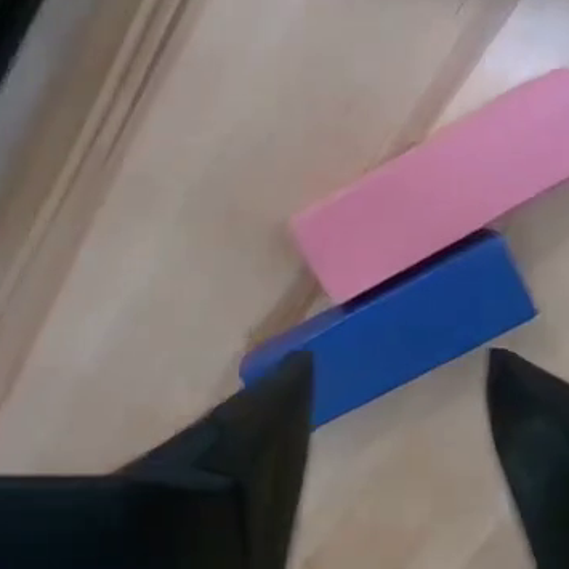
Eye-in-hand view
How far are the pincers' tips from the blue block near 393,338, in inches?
Approx. 0.8 inches
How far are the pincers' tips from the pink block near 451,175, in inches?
Approx. 1.9 inches
